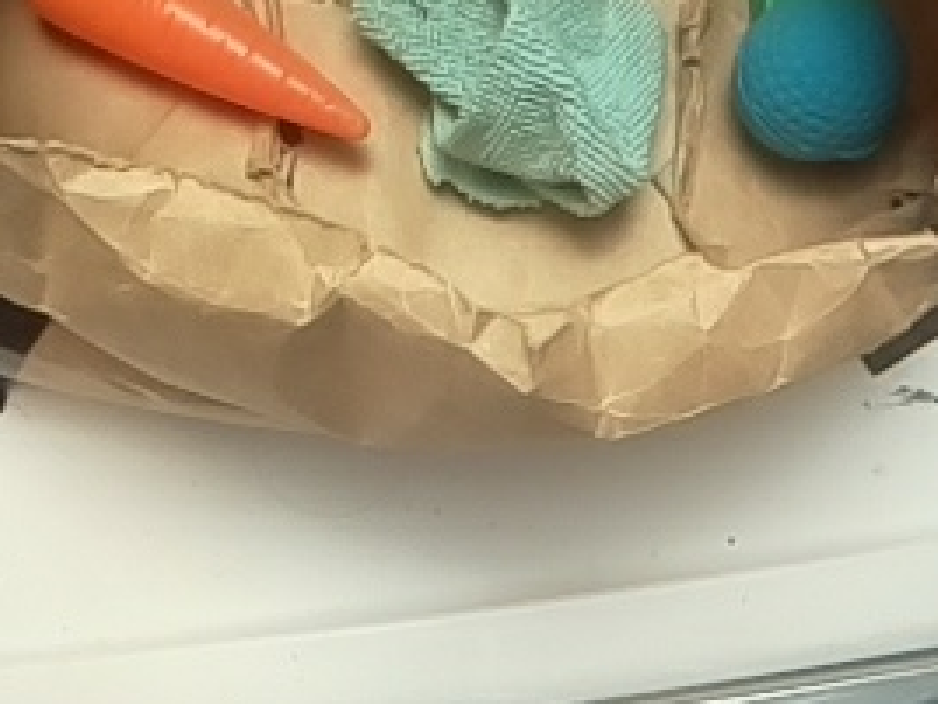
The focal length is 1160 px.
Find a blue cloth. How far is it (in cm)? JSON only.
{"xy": [530, 71], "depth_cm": 26.1}
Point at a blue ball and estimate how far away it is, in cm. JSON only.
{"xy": [824, 71], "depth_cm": 26.4}
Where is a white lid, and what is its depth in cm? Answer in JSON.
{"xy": [376, 544], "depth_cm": 29.2}
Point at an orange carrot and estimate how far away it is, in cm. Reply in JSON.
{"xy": [183, 19], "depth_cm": 27.8}
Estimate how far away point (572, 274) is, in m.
0.290
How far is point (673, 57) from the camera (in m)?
0.296
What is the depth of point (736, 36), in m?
0.295
